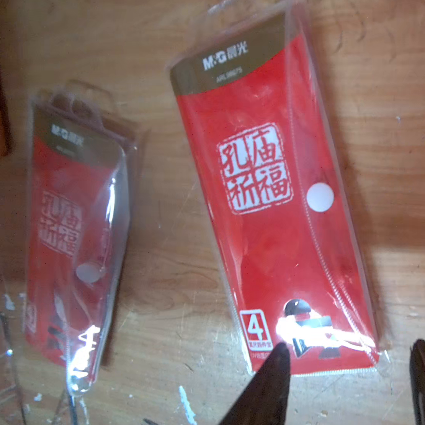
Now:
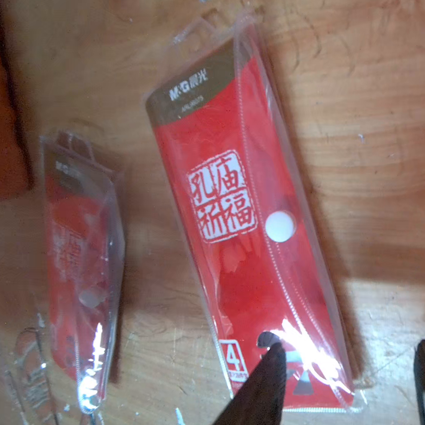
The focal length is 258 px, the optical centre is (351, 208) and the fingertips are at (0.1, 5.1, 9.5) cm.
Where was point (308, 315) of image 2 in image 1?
[339, 284]
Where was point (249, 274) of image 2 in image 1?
[280, 245]
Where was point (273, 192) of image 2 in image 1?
[313, 166]
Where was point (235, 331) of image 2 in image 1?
[260, 301]
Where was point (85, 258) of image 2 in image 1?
[84, 230]
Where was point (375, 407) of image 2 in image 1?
[395, 367]
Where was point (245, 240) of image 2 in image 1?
[278, 211]
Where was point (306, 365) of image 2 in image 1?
[333, 331]
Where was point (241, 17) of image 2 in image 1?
out of view
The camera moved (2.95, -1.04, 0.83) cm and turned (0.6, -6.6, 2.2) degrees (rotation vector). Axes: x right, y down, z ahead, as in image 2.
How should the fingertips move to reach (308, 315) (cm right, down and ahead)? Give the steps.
Match in image 1: (339, 284)
Lens distortion: small
Corrected for the turn = (339, 284) rotated by (-0.6, 6.6, -2.2) degrees = (372, 287)
Disparity in x = 372 − 308 = 64 px
Pixels from centre = 372 − 351 = 21 px
Depth = (focal length × move right − pixels from centre × move ahead) ÷ disparity = (258 × 2.95 − 21 × 0.83) ÷ 64 = (761.1 − 17.43) ÷ 64 = 743.67 ÷ 64 = 11.6 cm
Right of the camera ≈ -1.9 cm
Down from the camera ≈ 4.5 cm
Offset = (right, down, depth) − fingertips = (-1.9, 4.5, 11.6) − (0.1, 5.1, 9.5) = (-2.0, -0.6, 2.1) cm
Between the fingers? no
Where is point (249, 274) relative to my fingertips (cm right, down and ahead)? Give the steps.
Match in image 1: (280, 245)
Lens distortion: small
Corrected for the turn = (280, 245) rotated by (-0.6, 6.6, -2.2) degrees = (313, 249)
Disparity in x = 313 − 249 = 64 px
Pixels from centre = 313 − 351 = -38 px
Depth = (focal length × move right − pixels from centre × move ahead) ÷ disparity = (258 × 2.95 − (-38) × 0.83) ÷ 64 = (761.1 − (-31.54)) ÷ 64 = 792.64 ÷ 64 = 12.4 cm
Right of the camera ≈ -4.9 cm
Down from the camera ≈ 2.9 cm
Offset = (right, down, depth) − fingertips = (-4.9, 2.9, 12.4) − (0.1, 5.1, 9.5) = (-5.0, -2.2, 2.9) cm
Between the fingers? no
